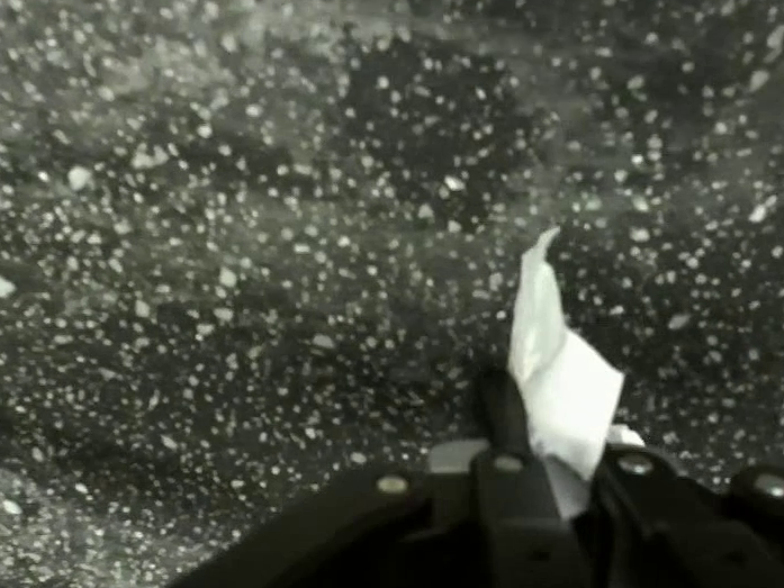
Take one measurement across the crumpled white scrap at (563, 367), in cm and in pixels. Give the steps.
Actual size ≈ 4.2 cm
Edge pixels: (528, 248), (594, 469)
Size in the image = sqrt((594 - 528)^2 + (469 - 248)^2) = 231 px
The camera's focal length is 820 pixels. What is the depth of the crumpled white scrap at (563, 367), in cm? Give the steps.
Distance = focal length * actual size / size in the image = 820 * 4.2 / 231 = 14.9 cm
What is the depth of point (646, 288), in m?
0.154
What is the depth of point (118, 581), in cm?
23.7
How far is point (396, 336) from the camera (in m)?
0.170
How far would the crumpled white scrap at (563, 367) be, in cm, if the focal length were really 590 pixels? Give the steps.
Distance = focal length * actual size / size in the image = 590 * 4.2 / 231 = 10.7 cm
